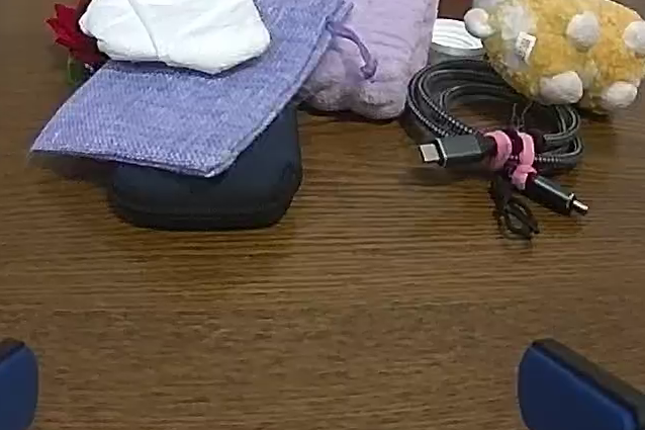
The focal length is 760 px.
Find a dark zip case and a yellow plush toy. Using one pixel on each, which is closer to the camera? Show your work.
Dark zip case: at (209, 186), depth ~ 27.6 cm
Yellow plush toy: at (563, 45), depth ~ 33.1 cm
Comparison: 27.6 < 33.1
Closer to the camera: dark zip case
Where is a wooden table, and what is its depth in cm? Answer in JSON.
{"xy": [285, 297], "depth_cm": 26.1}
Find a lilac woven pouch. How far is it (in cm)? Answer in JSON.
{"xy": [184, 85], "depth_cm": 31.4}
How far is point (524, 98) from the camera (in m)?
0.387
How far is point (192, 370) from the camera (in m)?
0.232
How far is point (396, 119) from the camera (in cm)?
36.5
